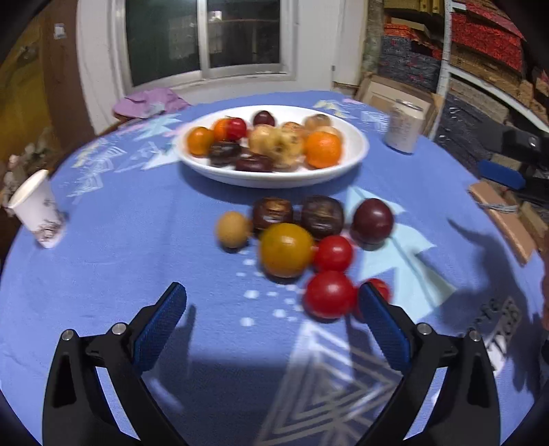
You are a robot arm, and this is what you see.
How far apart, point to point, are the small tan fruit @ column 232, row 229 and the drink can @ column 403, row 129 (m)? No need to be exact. 0.33 m
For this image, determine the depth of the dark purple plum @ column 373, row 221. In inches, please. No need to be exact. 6 in
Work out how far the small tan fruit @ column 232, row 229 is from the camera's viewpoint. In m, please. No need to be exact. 0.15 m
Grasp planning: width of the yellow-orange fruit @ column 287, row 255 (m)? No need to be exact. 0.04 m
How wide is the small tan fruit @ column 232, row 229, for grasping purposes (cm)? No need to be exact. 3 cm
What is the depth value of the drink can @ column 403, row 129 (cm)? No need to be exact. 28 cm
